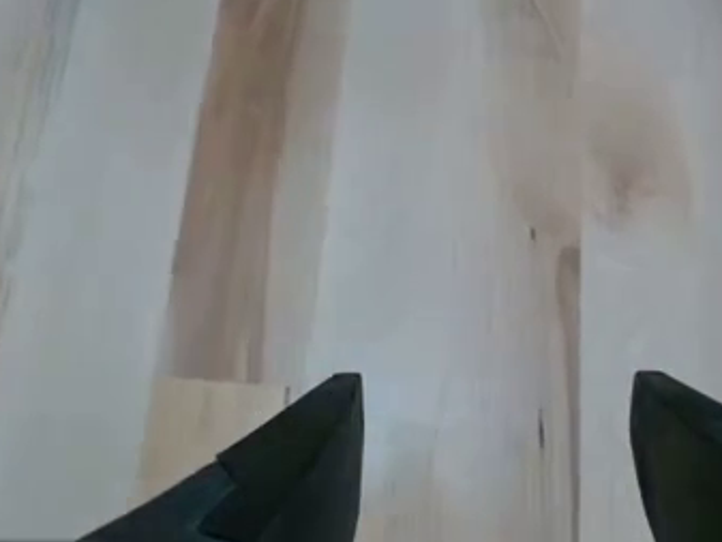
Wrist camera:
- Give me the depth of the point at (288, 176).
A: 22.9 centimeters B: 14.5 centimeters C: 5.9 centimeters D: 9.3 centimeters
- A
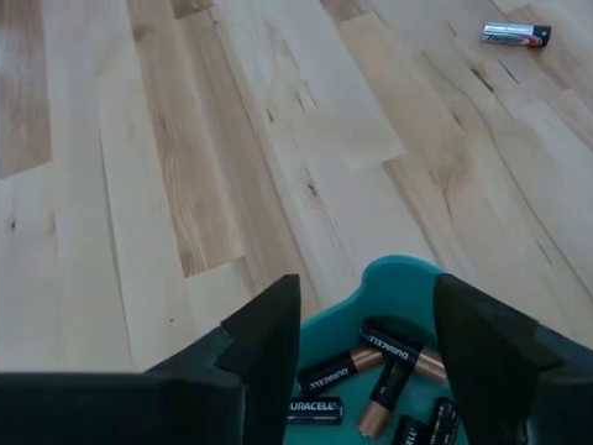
- Give me the depth of the point at (26, 47).
A: 41.8 centimeters B: 4.5 centimeters C: 20.0 centimeters D: 9.5 centimeters
- A
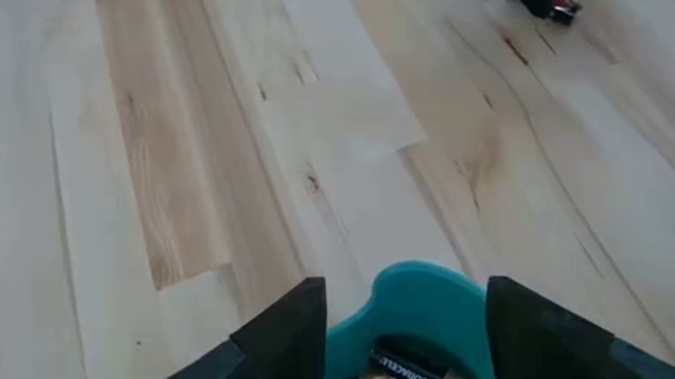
- Give me the depth of the point at (572, 262).
A: 14.2 centimeters B: 24.0 centimeters
- B
